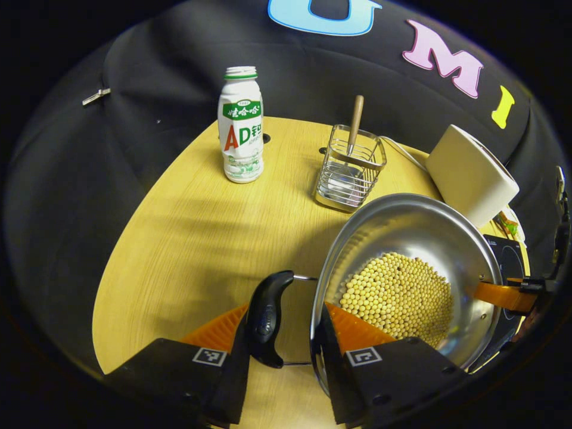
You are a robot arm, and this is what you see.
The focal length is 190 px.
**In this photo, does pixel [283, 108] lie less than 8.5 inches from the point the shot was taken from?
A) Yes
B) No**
B

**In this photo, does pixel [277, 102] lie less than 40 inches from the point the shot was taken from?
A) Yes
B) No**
A

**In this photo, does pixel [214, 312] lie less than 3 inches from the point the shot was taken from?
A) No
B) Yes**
A

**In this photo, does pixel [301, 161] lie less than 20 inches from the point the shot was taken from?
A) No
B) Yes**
B

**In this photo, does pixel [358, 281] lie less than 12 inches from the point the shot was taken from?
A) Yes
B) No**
A

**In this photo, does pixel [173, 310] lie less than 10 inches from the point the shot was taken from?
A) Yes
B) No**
A

